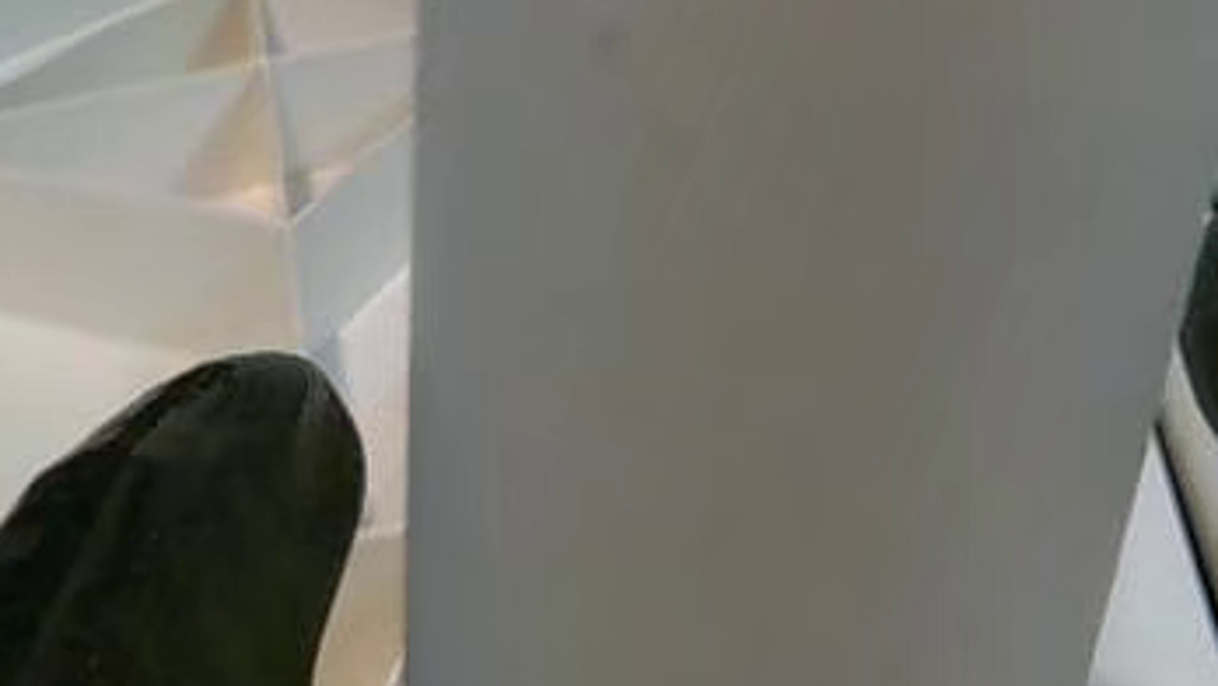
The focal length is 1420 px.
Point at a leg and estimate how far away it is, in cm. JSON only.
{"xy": [845, 243], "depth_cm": 5.6}
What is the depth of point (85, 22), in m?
0.409
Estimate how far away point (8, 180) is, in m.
0.277
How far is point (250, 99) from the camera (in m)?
0.337
